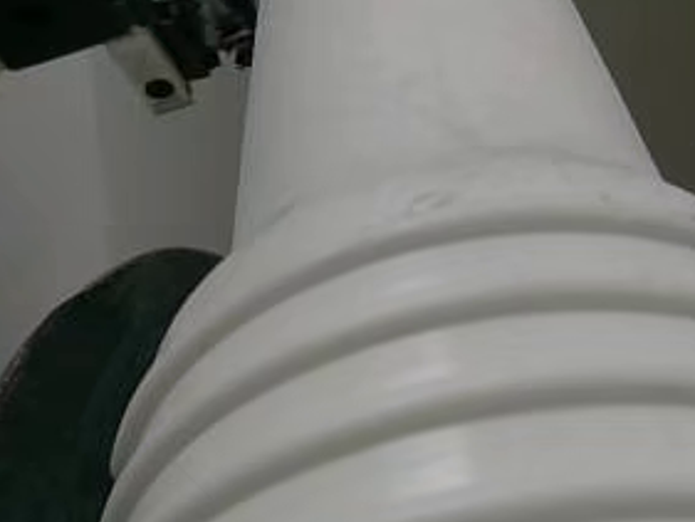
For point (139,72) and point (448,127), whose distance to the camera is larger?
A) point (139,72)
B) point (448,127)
A
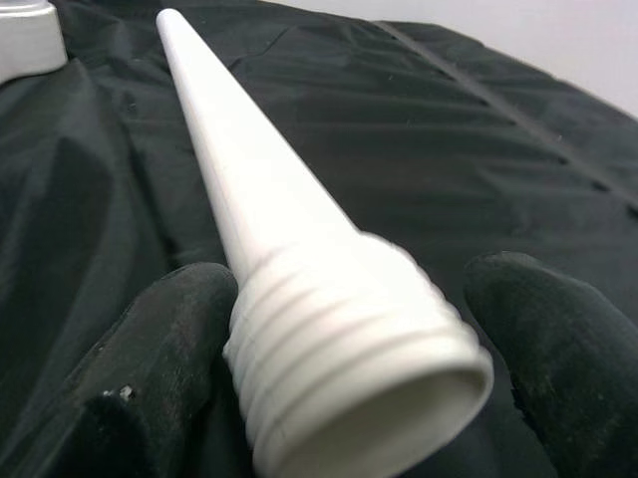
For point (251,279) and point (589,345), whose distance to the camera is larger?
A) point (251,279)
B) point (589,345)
A
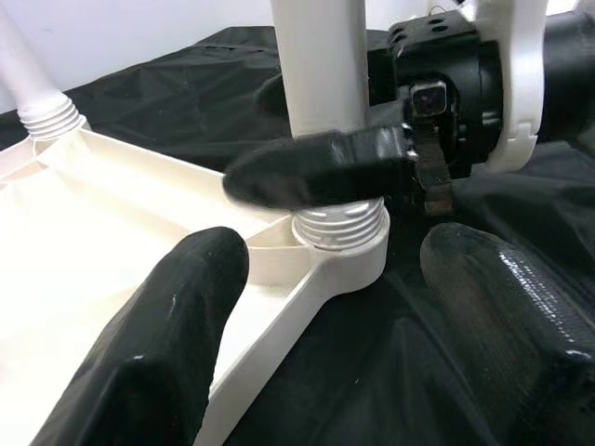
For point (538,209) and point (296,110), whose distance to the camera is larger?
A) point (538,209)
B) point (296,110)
A
